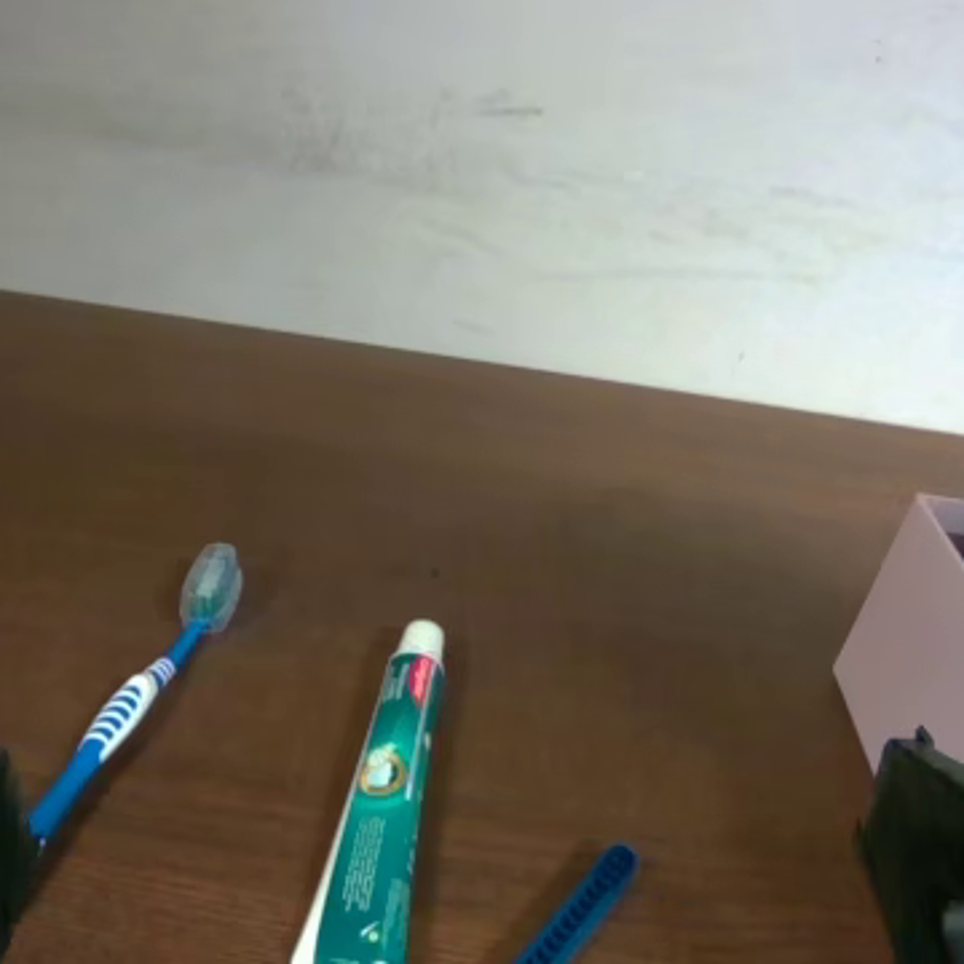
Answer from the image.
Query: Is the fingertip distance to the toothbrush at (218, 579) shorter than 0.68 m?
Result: Yes.
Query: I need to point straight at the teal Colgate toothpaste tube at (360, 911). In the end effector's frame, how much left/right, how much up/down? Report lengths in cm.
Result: It's 2.6 cm left and 14.4 cm down in the gripper's frame.
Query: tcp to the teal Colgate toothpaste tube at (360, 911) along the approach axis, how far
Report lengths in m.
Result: 0.096 m ahead.
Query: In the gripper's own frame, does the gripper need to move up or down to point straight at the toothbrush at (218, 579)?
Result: To aim directly at the toothbrush at (218, 579), the end effector must shift, in its own frame, down.
